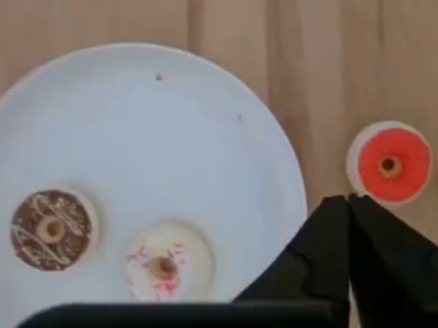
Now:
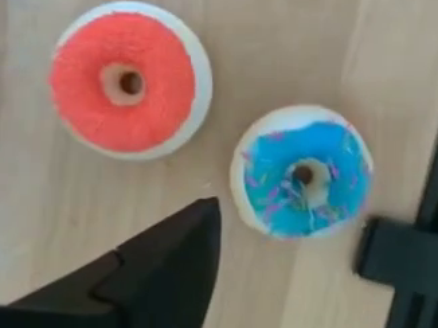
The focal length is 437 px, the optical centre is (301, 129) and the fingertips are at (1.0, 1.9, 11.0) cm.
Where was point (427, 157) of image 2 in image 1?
out of view
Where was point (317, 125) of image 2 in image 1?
out of view
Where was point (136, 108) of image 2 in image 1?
[398, 178]
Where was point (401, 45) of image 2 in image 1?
out of view
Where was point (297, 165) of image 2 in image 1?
out of view
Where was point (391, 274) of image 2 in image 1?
out of view
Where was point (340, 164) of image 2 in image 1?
out of view
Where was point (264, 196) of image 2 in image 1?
out of view
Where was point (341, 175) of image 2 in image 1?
out of view
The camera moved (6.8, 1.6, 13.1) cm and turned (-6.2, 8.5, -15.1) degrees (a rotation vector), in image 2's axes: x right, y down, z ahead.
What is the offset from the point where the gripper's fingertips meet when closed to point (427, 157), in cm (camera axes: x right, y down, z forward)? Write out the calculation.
Match in image 1: out of view, so can't triangulate
Estimated depth ≈ 18.3 cm
Right of the camera = (x − centre x) × depth / focal length = (427 − 301) × 18.3 / 437 = 5.3 cm
Down from the camera = (y − centre y) × depth / focal length = (157 − 129) × 18.3 / 437 = 1.2 cm
Offset = (right, down, depth) − fingertips = (5.3, 1.2, 18.3) − (1.0, 1.9, 11.0) = (4.3, -0.7, 7.3) cm
Between the fingers? no
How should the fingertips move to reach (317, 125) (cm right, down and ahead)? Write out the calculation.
Match in image 1: out of view, so can't triangulate
Estimated depth ≈ 15.2 cm
Right of the camera = (x − centre x) × depth / focal length = (317 − 301) × 15.2 / 437 = 0.6 cm
Down from the camera = (y − centre y) × depth / focal length = (125 − 129) × 15.2 / 437 = -0.1 cm
Offset = (right, down, depth) − fingertips = (0.6, -0.1, 15.2) − (1.0, 1.9, 11.0) = (-0.4, -2.0, 4.2) cm
Between the fingers? no
